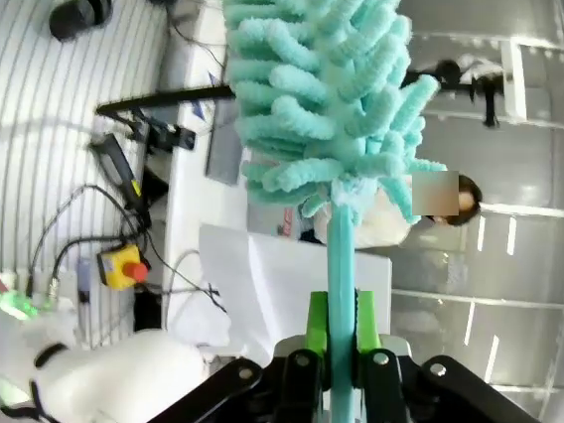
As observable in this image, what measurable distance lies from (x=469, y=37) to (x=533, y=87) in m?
0.583

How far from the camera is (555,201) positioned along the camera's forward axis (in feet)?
6.307

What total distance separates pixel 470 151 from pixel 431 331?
4.198ft

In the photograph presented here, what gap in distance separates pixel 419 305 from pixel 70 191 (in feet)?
7.596

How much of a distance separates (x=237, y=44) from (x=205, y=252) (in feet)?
2.009

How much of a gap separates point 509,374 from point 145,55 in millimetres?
2805

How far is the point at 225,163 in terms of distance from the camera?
0.928 m

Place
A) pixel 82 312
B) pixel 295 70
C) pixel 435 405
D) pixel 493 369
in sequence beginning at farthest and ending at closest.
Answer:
pixel 493 369 > pixel 82 312 > pixel 295 70 > pixel 435 405

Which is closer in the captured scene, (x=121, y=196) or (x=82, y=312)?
(x=82, y=312)

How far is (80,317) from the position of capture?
24.80 inches

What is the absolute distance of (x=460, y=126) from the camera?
2192 millimetres

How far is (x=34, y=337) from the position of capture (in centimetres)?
41.5

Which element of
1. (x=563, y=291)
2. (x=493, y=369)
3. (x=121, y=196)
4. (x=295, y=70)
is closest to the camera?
(x=295, y=70)

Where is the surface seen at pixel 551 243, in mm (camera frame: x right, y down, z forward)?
(1817, 213, 1948)

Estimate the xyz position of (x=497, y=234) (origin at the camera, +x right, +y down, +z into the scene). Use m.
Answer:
(1.454, 0.154, 2.126)

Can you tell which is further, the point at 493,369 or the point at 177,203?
the point at 493,369

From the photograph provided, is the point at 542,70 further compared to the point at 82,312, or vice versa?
the point at 542,70

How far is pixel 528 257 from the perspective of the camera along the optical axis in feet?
6.645

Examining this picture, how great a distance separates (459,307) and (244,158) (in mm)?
1983

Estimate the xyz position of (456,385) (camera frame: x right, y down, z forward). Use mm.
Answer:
(50, 50, 86)

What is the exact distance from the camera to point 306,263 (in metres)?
0.605

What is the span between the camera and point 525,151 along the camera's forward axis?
2003mm

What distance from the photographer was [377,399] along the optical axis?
0.084 metres
